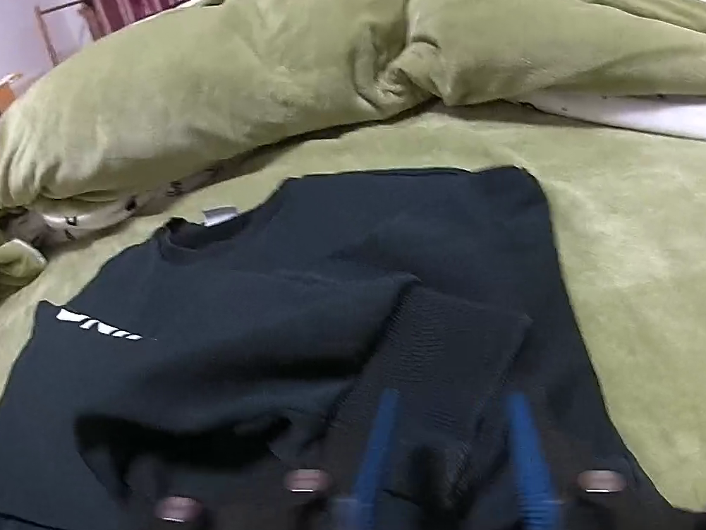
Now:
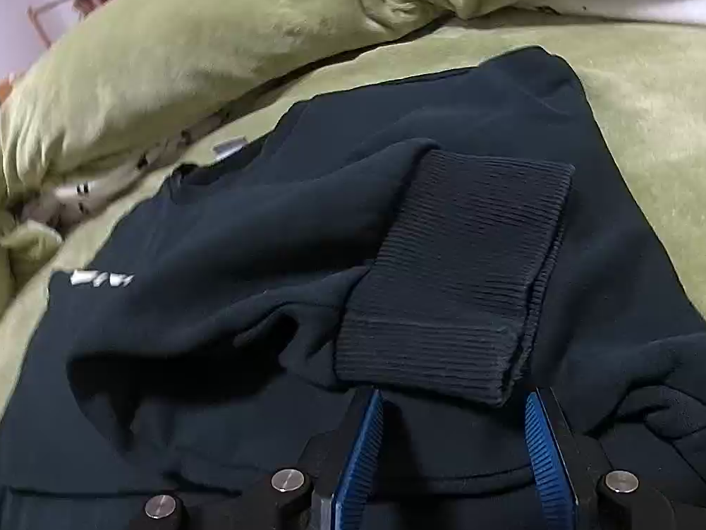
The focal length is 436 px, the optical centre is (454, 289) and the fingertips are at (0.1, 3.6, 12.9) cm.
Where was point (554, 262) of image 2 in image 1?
[503, 392]
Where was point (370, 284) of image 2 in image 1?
[353, 401]
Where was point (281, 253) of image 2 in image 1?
[280, 360]
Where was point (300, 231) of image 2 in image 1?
[297, 345]
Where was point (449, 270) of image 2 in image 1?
[420, 392]
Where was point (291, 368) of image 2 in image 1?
[284, 458]
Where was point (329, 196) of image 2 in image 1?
[324, 318]
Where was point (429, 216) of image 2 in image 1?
[405, 348]
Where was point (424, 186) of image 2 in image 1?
[403, 321]
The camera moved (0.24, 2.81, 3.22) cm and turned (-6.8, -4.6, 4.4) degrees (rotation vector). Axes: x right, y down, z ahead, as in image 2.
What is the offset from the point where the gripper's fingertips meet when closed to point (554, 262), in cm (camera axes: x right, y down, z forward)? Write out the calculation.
In image 1: (503, 392)
Lens distortion: small
With the camera's turn undone = (503, 392) rotated by (6.8, 4.6, -4.4) degrees = (543, 334)
Shift in y = 334 - 262 = 72 px
Pixels from centre = 334 - 289 = 45 px
Depth = (focal length * move down - pixels from centre * move ahead) / shift = (436 * 2.81 - 45 * 3.22) / 72 = (1225.16 - 144.9) / 72 = 1080.26 / 72 = 15.0 cm
Right of the camera = (x - centre x) * depth / focal length = (554 - 454) * 15.0 / 436 = 3.4 cm
Down from the camera = (y - centre y) * depth / focal length = (262 - 289) * 15.0 / 436 = -0.9 cm
From the fingertips = (right, down, depth) - fingertips = (3.4, -0.9, 15.0) - (0.1, 3.6, 12.9) = (3.3, -4.5, 2.1) cm
Would closing now pinch that exact spot? no
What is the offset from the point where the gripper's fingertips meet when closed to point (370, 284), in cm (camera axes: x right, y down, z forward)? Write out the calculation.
In image 1: (353, 401)
Lens distortion: too large to triangulate
Estimated depth: about 14.3 cm
Right of the camera = (x - centre x) * depth / focal length = (370 - 454) * 14.3 / 436 = -2.8 cm
Down from the camera = (y - centre y) * depth / focal length = (284 - 289) * 14.3 / 436 = -0.2 cm
From the fingertips = (right, down, depth) - fingertips = (-2.8, -0.2, 14.3) - (0.1, 3.6, 12.9) = (-2.9, -3.8, 1.4) cm
Would closing now pinch that exact spot? no
